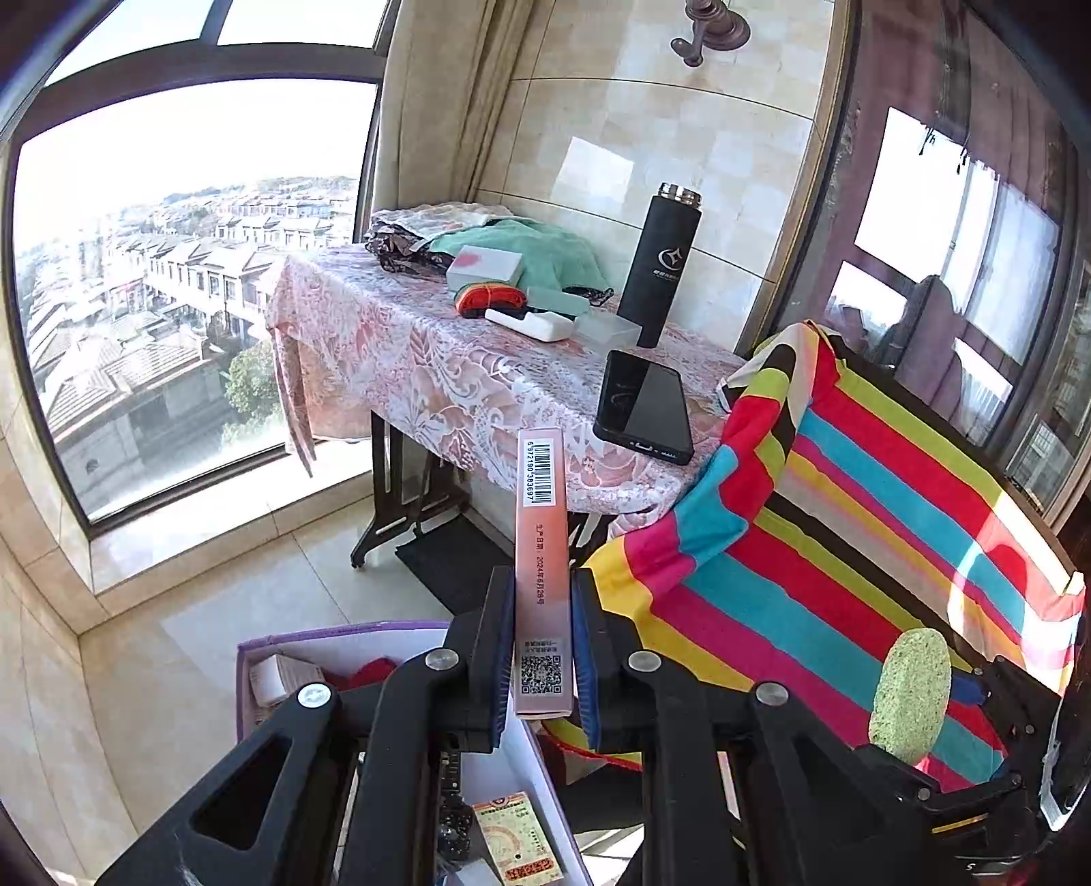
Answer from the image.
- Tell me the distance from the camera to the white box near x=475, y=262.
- Approx. 20.0in.
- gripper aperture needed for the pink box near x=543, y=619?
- Approx. 0.6in.
